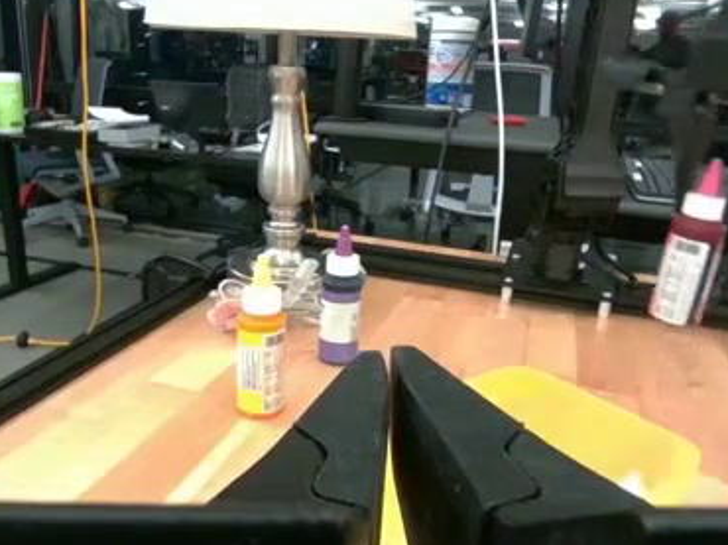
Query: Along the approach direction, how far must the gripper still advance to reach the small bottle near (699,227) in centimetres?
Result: ~33.1 cm.
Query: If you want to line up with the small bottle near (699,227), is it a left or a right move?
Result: Right.
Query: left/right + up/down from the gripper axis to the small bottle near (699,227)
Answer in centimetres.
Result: Right by 24.7 cm; down by 6.7 cm.
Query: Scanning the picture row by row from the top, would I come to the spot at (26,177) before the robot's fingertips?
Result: Yes.
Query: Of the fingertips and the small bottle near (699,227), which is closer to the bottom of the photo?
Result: The fingertips.
